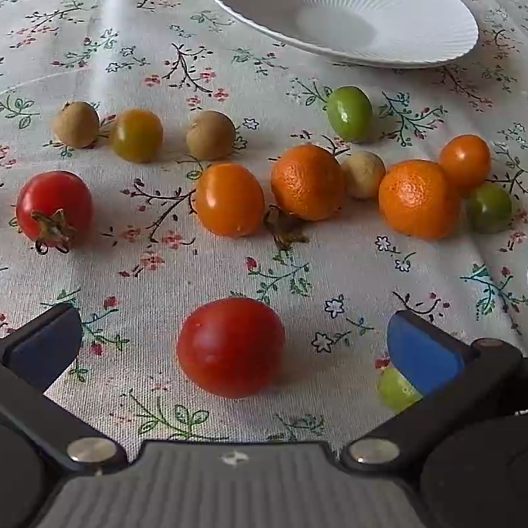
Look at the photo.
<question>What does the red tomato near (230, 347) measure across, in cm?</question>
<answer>Somewhere near 3.8 centimeters.</answer>
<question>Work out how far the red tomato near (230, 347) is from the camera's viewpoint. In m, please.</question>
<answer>It's roughly 0.159 meters from the lens.</answer>
